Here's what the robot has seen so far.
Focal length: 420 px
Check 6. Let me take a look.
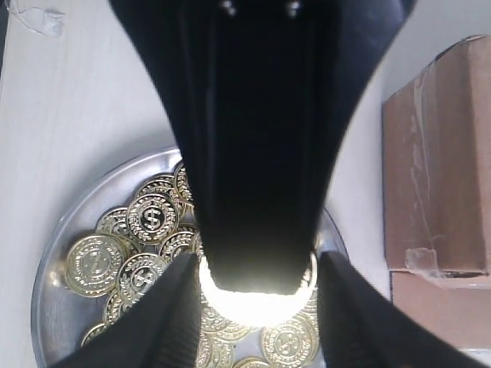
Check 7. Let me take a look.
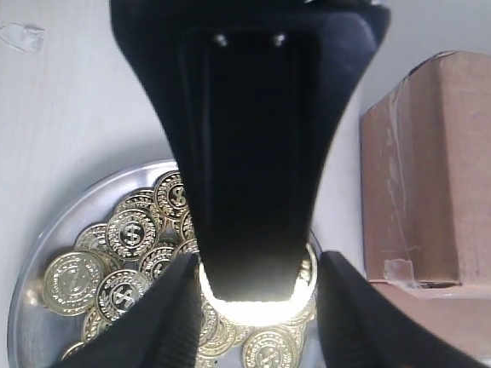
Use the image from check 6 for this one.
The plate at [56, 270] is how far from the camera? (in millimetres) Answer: 265 mm
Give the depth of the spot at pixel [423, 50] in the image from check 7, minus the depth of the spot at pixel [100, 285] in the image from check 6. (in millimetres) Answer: 94 mm
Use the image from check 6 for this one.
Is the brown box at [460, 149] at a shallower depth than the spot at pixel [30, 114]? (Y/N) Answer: Y
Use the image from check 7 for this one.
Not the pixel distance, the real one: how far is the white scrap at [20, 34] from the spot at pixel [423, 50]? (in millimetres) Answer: 320 mm
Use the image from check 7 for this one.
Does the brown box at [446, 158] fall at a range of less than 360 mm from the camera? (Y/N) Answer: Y
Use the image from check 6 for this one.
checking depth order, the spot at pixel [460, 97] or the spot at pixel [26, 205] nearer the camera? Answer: the spot at pixel [460, 97]
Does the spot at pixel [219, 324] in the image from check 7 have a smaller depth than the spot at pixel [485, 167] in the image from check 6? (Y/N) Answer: N
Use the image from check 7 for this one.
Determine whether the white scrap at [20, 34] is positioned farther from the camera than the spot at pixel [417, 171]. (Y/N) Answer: Y
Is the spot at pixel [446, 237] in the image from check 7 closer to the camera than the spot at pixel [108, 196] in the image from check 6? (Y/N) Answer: Y
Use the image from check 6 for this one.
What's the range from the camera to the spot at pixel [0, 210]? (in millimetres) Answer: 275 mm
